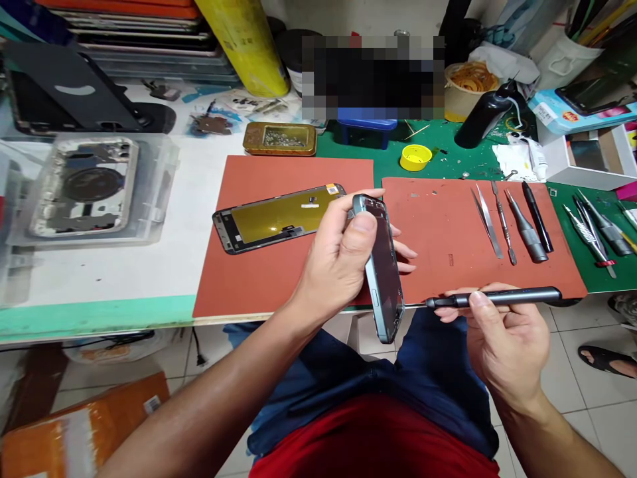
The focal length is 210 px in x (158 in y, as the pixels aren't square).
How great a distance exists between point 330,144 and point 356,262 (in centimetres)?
26.1

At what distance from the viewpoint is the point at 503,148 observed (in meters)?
0.261

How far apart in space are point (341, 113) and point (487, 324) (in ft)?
1.158

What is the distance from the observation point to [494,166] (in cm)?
25.9

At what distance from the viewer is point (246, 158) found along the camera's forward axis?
320 millimetres

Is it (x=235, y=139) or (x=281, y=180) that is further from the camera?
(x=235, y=139)

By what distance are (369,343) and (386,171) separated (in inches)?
41.64

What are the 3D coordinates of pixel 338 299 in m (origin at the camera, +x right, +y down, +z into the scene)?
(0.017, 0.062, 0.166)

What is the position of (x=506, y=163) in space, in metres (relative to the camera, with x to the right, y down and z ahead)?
(0.280, -0.154, 0.252)

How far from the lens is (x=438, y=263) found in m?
0.225

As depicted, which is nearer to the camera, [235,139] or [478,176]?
[478,176]

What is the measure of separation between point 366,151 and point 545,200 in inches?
11.13

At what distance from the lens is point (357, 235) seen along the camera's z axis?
0.138m

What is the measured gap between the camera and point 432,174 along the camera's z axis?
0.272m

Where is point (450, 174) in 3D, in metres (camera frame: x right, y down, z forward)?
(0.189, -0.126, 0.268)

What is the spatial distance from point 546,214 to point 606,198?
0.418 ft

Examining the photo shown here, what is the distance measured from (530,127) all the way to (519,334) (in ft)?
1.407

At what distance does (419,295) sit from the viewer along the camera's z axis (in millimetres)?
219

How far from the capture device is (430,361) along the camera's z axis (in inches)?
14.29

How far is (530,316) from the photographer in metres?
0.147
